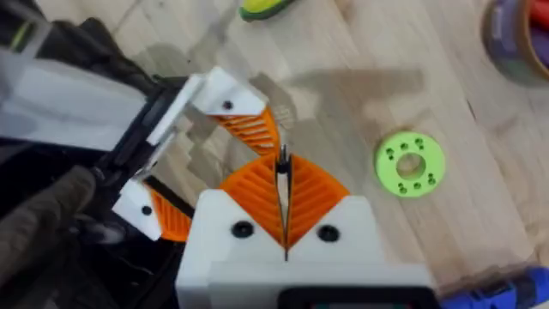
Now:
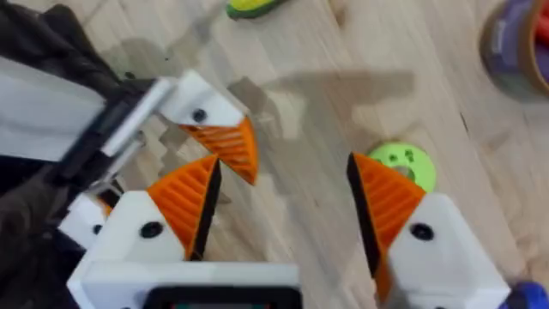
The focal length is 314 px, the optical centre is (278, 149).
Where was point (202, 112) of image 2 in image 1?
[230, 103]
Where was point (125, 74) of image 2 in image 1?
[154, 77]
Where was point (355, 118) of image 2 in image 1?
[367, 109]
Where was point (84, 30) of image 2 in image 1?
[114, 39]
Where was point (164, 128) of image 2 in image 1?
[190, 124]
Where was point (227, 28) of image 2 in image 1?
[242, 30]
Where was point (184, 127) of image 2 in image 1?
[214, 117]
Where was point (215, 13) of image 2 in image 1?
[230, 16]
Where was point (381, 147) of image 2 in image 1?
[392, 136]
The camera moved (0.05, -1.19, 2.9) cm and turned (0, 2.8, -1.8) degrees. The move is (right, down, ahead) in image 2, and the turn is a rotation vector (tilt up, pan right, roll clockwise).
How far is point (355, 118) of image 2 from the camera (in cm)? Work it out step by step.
Match in image 1: (367, 109)
Lens distortion: small
With the camera's turn undone = (367, 109) rotated by (0, -2.8, 1.8) degrees = (352, 112)
Shift in y = 112 − 118 = -6 px, too small to triangulate
Depth by eye ≈ 39.8 cm
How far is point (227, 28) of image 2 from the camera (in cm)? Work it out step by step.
Match in image 1: (242, 30)
Lens distortion: small
With the camera's turn undone = (242, 30) rotated by (0, -2.8, 1.8) degrees = (230, 28)
Shift in x = 230 − 227 = 3 px, too small to triangulate
Depth by eye ≈ 38.5 cm
